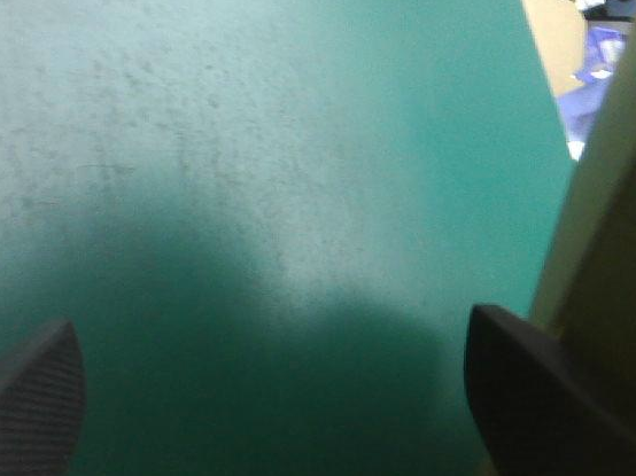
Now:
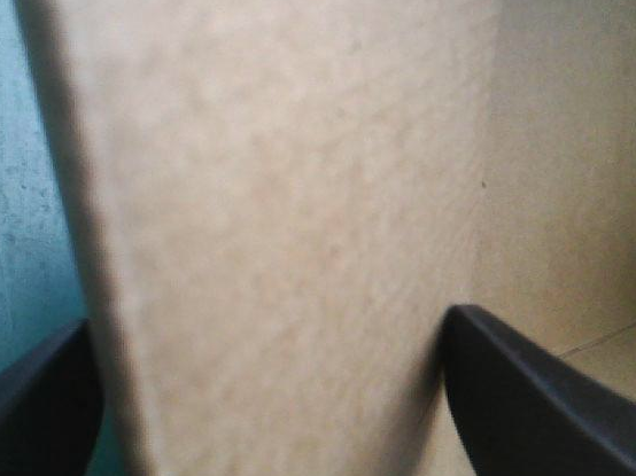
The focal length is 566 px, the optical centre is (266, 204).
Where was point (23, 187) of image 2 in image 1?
[26, 162]
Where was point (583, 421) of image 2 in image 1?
on the gripper
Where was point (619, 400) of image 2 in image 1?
on the gripper
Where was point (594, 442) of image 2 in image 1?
on the gripper
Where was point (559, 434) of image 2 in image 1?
on the gripper
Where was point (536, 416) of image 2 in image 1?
on the gripper
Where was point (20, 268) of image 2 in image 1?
[38, 244]
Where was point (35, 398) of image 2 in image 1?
on the gripper
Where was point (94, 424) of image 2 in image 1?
on the gripper
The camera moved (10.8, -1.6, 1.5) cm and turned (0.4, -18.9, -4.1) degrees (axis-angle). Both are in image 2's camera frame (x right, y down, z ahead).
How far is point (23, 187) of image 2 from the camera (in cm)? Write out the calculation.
In image 1: (26, 162)
Lens distortion: small
Corrected for the turn = (26, 162) rotated by (-0.4, 18.9, 4.1) degrees = (229, 160)
Shift in x = 229 - 23 = 206 px
Pixels from centre = 229 - 266 = -37 px
Depth = (focal length × move right - pixels from centre × move ahead) / shift = (566 × 10.8 - (-37) × 1.5) / 206 = (6112.8 - (-55.5)) / 206 = 6168.3 / 206 = 29.9 cm
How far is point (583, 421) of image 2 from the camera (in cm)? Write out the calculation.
In image 1: it moves with the camera, so can't triangulate
Estimated depth ≈ 7.4 cm
